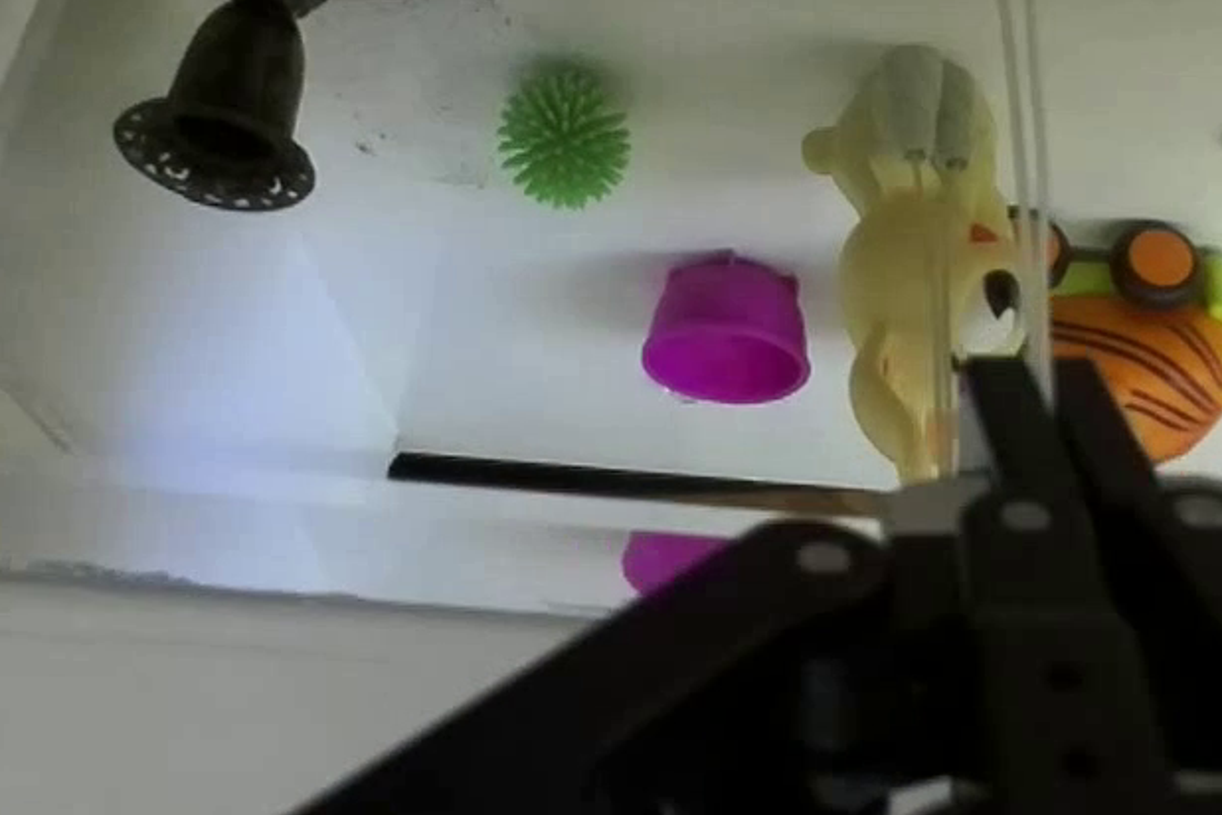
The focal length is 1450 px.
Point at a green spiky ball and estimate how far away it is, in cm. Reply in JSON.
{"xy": [562, 133], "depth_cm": 40.4}
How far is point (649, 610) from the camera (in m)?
0.11
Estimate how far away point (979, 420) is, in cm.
15.4
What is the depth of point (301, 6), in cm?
33.4
